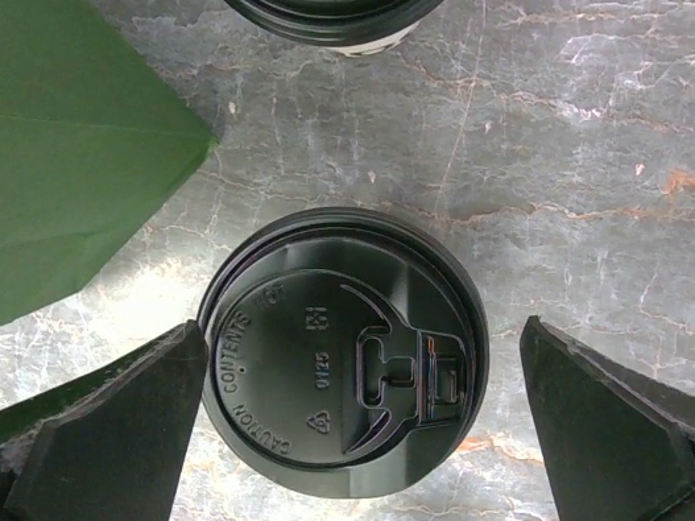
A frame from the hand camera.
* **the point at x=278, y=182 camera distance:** 27.4 centimeters
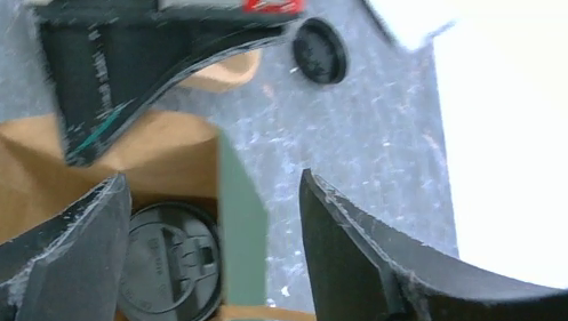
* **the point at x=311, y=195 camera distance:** 13.4 centimeters
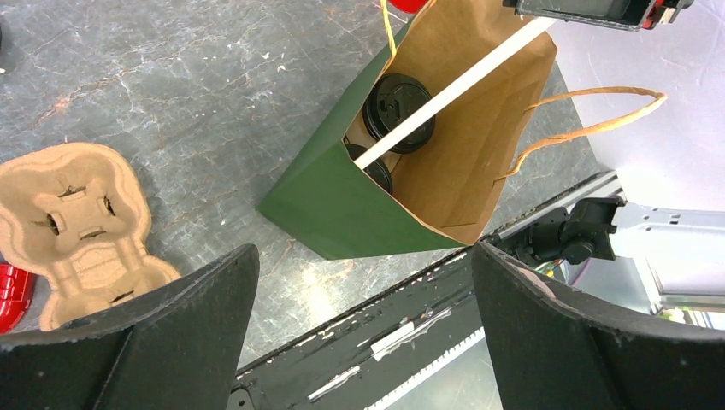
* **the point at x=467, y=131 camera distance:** 36.6 centimeters
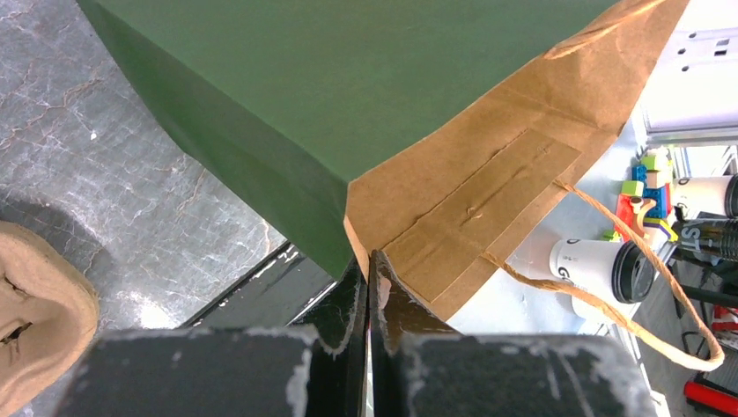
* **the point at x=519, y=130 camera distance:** 26.2 centimeters
